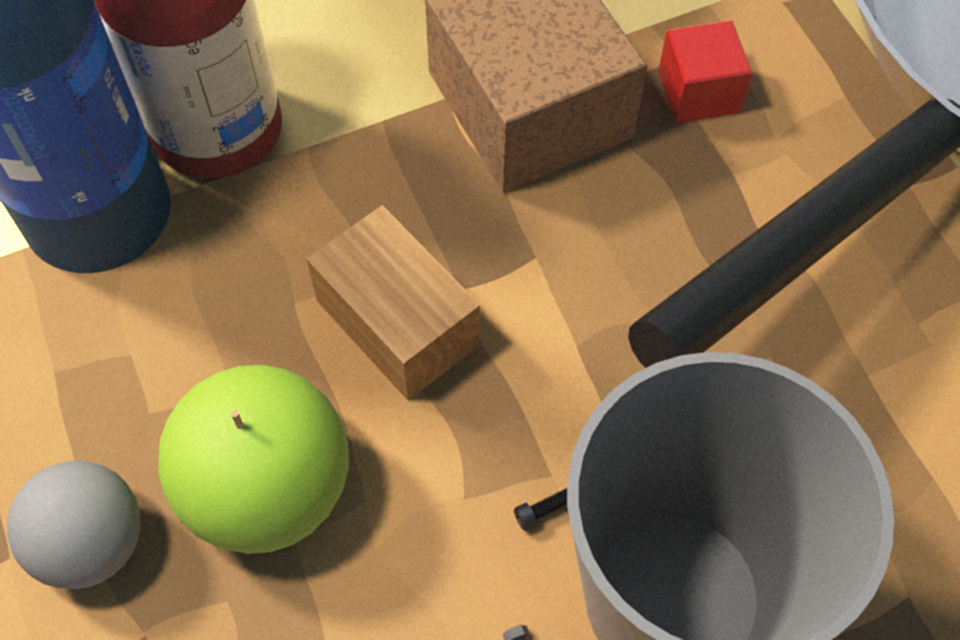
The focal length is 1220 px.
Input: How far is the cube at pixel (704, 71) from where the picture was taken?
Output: 492 mm
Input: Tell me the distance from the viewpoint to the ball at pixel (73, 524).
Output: 392 mm
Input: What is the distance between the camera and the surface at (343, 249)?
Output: 448 mm
